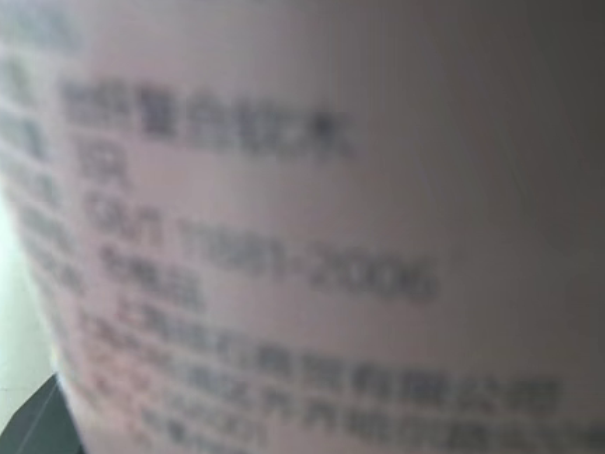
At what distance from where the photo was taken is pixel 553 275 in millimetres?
42

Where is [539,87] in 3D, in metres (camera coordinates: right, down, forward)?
(0.016, -0.009, 0.037)

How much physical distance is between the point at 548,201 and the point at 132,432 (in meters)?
0.05

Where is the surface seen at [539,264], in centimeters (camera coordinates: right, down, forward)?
(1.8, 0.3, 4.1)

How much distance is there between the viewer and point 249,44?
1.59 inches

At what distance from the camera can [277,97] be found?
0.134 feet

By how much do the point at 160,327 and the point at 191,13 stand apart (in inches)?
1.10

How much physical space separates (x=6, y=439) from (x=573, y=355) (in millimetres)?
62

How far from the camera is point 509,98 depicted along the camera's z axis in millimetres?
37

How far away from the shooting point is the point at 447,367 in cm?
4.5

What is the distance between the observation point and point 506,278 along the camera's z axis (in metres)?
0.04

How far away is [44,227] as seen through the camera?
0.06m

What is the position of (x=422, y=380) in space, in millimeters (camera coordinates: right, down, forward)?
(10, 13, 46)

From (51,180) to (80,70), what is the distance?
12 millimetres

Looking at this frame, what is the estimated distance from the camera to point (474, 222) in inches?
1.60

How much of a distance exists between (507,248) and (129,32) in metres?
0.03

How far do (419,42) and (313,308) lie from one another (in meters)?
0.02

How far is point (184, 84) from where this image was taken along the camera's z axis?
0.04 meters
